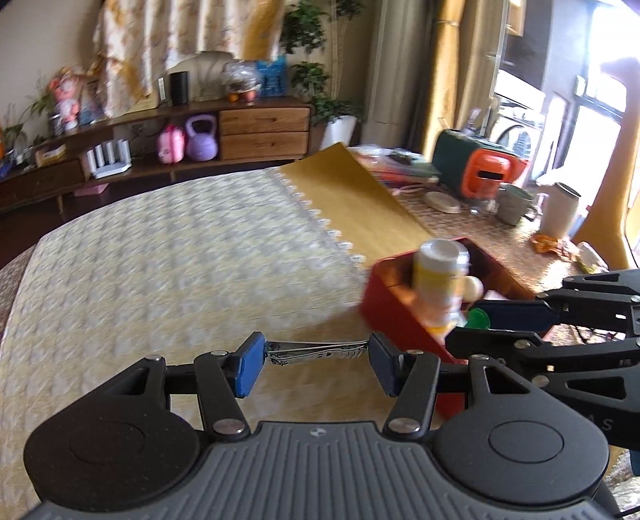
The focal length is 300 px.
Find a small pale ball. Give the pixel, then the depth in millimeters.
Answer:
(473, 287), 320 millimeters

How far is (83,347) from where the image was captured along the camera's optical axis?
253 millimetres

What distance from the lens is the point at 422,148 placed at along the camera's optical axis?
1.577 metres

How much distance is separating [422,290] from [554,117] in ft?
9.060

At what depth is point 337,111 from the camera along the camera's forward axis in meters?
1.587

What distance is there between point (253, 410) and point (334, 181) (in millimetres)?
497

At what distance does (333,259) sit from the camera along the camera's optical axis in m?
0.416

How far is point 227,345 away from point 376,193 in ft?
1.383

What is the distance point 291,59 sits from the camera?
1534 millimetres

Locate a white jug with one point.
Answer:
(560, 214)

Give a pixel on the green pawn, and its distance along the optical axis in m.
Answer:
(478, 318), 0.158 m

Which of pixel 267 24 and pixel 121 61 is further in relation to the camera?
pixel 267 24

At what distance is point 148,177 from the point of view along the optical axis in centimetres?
157.5

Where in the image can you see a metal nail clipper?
(316, 353)

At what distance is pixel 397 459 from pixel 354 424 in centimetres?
1.4

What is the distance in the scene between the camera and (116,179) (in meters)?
1.390

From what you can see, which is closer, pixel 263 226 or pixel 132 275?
pixel 132 275

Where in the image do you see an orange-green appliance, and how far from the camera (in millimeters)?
[480, 169], 573 millimeters

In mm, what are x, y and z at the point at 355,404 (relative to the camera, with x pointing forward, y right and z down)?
(251, 35, 125)

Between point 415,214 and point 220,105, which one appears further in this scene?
point 220,105

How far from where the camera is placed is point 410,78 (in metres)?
1.455

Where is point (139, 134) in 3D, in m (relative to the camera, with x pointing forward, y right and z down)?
(1.530, -1.127, -0.843)

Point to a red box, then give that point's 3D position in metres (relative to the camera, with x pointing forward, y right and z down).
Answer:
[395,310], at (0.280, 0.075, 0.042)
